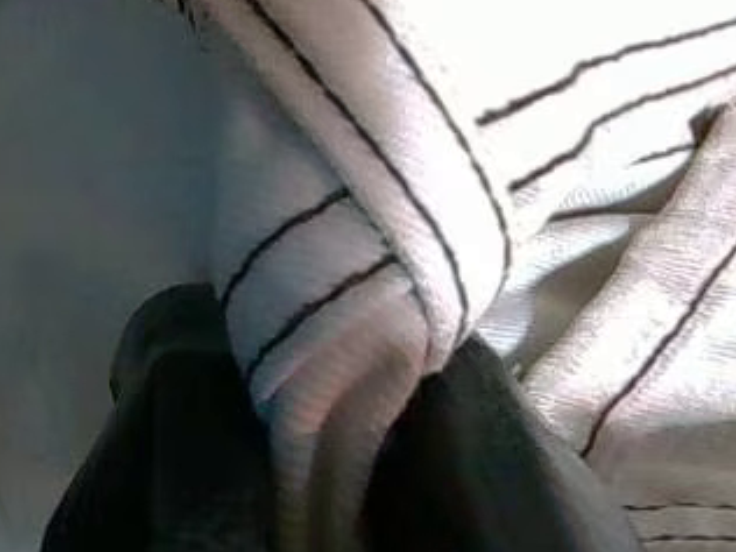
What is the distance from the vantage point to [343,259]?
62 millimetres

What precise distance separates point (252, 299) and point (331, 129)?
0.013 metres

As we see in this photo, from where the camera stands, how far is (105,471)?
60mm

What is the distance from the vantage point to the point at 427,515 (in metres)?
0.063

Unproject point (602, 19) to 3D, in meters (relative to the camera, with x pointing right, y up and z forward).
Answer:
(0.019, 0.022, 0.082)

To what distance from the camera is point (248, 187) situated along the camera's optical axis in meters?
0.063

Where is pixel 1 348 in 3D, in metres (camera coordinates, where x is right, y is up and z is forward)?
(-0.047, -0.009, 0.115)

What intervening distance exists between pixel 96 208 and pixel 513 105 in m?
0.051

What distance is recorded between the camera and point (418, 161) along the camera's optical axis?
0.205ft

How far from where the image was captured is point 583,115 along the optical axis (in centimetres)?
8.1

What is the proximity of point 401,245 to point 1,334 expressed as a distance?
0.072 meters

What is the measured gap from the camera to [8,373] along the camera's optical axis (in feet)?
0.373

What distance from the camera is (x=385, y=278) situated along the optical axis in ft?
0.205

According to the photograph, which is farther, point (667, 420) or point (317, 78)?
point (667, 420)

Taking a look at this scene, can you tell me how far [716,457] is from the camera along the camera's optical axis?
0.104 m

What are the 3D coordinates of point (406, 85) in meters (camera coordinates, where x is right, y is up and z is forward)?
(0.002, 0.013, 0.063)

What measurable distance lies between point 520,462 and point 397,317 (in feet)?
0.040

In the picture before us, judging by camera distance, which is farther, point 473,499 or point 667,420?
point 667,420

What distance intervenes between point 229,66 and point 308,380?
0.071 feet

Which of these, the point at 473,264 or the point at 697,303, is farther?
the point at 697,303
